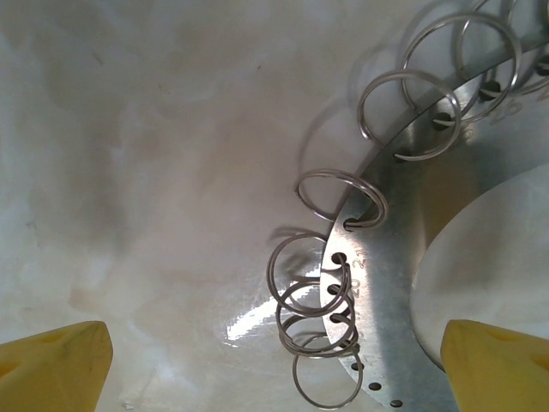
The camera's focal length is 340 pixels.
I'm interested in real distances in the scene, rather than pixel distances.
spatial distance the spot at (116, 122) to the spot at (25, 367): 2.4 in.
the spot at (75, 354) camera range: 3.1 in.
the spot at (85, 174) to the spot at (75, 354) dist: 2.0 in.
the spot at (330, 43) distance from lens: 3.1 in.
